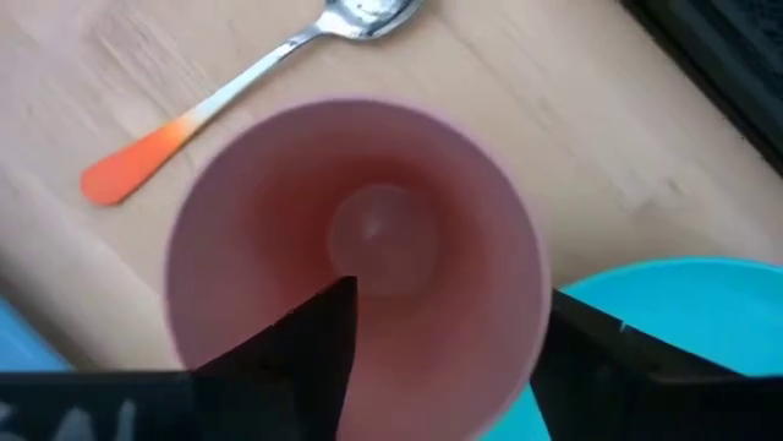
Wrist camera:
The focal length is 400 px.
- From the camera's view, is it false that the handle near 113,178 is to the right of the gripper?
- Yes
- If the robot turned its wrist camera as little as possible so that the teal plate near 702,301 ended up dead centre, would it turn left or right?
- Right
- If this photo were flipped top-to-bottom, on which side would the teal plate near 702,301 appear, left or right?
- Right
